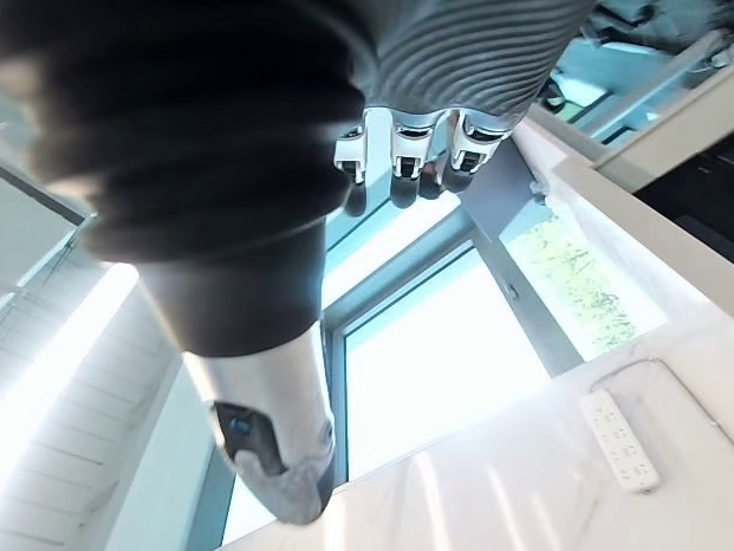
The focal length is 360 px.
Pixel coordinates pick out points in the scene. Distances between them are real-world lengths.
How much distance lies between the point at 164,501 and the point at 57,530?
46.0cm

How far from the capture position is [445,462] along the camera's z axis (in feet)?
3.385

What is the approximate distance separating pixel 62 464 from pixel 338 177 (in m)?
2.330

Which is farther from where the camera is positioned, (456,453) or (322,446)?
(456,453)

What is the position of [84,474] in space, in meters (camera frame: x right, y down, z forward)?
(-1.402, 0.989, 1.675)

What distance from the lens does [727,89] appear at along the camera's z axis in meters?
0.491

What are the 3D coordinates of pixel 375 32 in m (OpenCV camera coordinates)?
(0.001, -0.042, 0.064)

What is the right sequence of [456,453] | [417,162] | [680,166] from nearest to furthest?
[417,162], [680,166], [456,453]

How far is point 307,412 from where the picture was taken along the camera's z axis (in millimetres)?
62

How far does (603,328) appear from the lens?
1.133 metres

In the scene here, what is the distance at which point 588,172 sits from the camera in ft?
1.774

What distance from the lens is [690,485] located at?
66.5 cm

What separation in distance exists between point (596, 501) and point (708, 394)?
315 millimetres

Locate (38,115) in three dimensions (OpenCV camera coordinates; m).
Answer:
(-0.043, -0.021, 0.046)

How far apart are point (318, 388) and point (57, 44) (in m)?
0.060

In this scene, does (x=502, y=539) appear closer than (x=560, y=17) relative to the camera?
No

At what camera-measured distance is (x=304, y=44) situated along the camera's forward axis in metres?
0.052

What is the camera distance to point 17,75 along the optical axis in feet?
0.141

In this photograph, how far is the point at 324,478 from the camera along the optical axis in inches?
2.65

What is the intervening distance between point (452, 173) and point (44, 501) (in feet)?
7.415

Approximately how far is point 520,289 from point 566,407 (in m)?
0.620

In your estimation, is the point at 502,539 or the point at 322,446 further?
the point at 502,539

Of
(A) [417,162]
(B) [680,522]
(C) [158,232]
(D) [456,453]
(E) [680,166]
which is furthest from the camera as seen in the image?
(D) [456,453]
